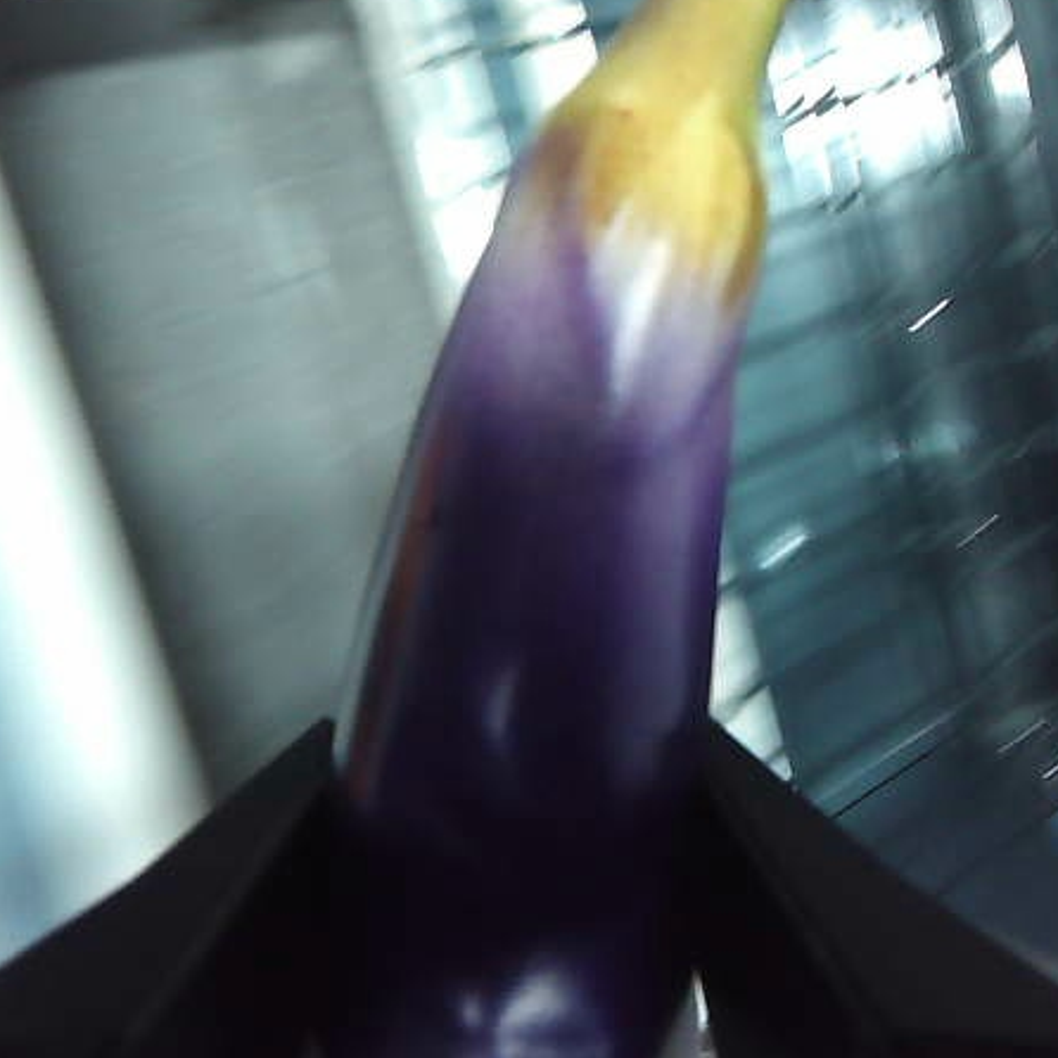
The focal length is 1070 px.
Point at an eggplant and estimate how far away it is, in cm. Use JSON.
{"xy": [551, 617], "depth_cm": 8.6}
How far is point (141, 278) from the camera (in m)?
0.24
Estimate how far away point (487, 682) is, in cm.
8.5
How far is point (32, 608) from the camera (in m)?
0.23
